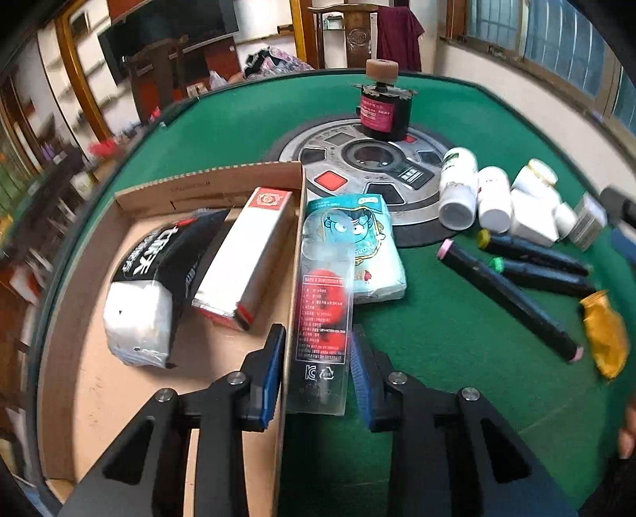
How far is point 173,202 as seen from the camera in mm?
184

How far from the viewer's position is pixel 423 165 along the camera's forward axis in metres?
0.214

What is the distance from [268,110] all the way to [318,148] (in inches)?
6.63

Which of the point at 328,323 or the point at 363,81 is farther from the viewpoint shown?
the point at 363,81

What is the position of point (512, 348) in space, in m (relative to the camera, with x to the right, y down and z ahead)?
(0.128, 0.053, 0.116)

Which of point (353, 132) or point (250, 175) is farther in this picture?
point (353, 132)

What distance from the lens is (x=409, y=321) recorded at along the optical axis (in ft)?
0.449

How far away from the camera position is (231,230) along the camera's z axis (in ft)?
0.466

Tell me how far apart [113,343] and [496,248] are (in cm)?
26.0

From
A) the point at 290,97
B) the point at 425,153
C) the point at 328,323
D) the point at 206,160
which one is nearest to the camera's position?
the point at 328,323

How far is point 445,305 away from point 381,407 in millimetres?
97

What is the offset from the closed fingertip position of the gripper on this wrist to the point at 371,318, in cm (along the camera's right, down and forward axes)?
(3.2, -0.5, 1.0)

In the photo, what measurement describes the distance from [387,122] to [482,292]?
0.193 metres

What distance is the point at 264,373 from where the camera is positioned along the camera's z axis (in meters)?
0.081

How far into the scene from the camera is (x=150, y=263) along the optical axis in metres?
0.109

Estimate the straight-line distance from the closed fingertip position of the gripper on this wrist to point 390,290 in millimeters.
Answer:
47

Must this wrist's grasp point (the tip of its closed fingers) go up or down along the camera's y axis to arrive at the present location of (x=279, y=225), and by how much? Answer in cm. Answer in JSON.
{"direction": "up", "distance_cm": 6.1}

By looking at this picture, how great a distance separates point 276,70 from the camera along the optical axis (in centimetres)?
125.3

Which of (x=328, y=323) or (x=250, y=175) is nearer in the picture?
(x=328, y=323)

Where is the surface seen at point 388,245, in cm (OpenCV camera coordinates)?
(4.3, -1.3, 14.4)

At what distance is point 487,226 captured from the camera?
6.11 inches

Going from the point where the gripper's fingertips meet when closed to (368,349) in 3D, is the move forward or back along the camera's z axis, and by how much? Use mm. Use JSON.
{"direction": "back", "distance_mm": 35}

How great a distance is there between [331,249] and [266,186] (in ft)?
0.241

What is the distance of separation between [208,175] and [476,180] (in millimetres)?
212

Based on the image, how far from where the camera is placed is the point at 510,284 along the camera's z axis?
128mm

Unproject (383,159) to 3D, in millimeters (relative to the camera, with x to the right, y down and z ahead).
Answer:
(66, -108, 220)

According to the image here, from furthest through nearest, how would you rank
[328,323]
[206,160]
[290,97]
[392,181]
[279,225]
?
[290,97] > [206,160] > [392,181] > [279,225] > [328,323]
